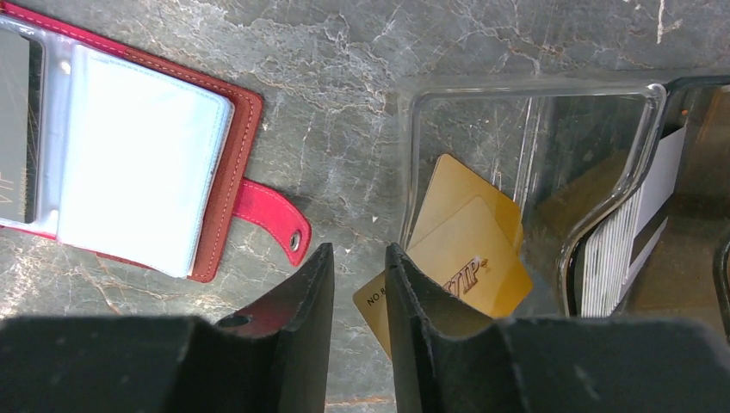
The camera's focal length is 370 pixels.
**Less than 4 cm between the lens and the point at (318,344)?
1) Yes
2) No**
2) No

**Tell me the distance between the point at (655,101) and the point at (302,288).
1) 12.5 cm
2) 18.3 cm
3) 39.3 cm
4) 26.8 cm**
1) 12.5 cm

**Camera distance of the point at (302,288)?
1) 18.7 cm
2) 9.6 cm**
2) 9.6 cm

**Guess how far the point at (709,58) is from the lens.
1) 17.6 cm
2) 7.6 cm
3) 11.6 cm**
1) 17.6 cm

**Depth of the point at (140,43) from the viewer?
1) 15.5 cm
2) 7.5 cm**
1) 15.5 cm

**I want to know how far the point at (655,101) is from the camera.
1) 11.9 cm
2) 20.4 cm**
1) 11.9 cm

